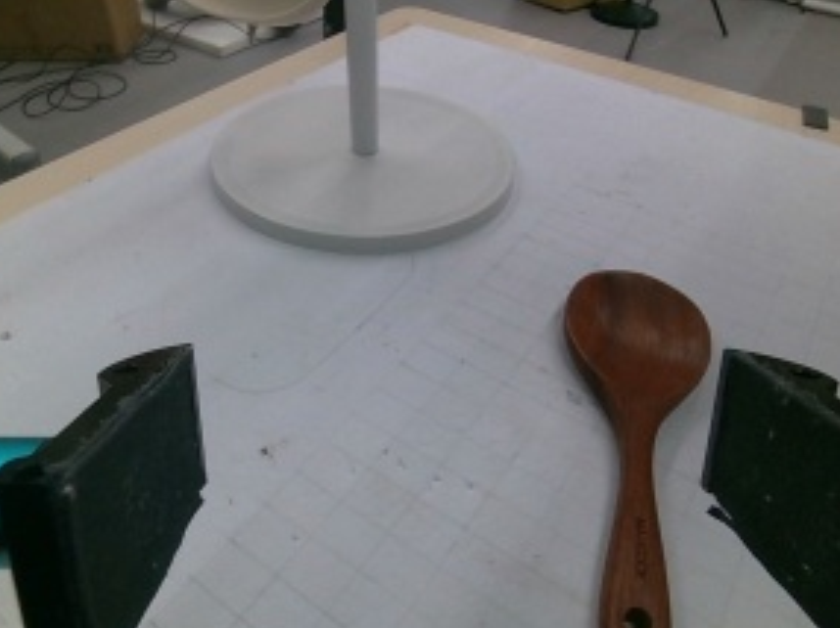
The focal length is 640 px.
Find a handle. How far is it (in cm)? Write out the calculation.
Position in the image: (635, 605)
Endpoints: (606, 554), (662, 554)
Size in the image = 662 - 606 = 56 px
Physical size ≈ 2.0 cm
Depth = focal length × physical size / size in the image = 640 × 2.0 / 56 = 22.9 cm
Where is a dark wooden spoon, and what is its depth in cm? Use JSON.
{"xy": [635, 327], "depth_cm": 32.7}
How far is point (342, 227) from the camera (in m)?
0.377
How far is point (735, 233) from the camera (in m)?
0.411
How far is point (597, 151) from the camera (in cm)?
48.1
